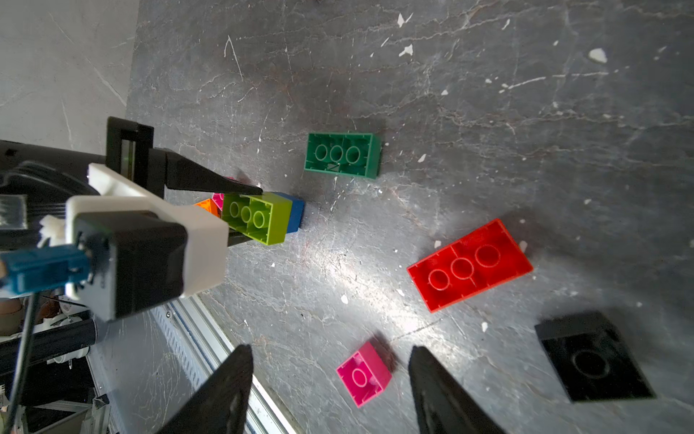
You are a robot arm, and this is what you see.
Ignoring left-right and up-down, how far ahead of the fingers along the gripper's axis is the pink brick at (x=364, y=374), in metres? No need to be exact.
~0.06 m
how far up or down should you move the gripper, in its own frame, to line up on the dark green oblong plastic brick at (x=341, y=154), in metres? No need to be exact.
0.04 m up
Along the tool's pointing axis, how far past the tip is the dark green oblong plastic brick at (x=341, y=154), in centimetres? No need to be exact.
~15 cm
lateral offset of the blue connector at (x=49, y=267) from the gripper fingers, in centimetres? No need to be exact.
9 cm left
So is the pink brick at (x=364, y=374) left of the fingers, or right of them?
right
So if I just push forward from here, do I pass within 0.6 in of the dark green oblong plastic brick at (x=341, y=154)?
no
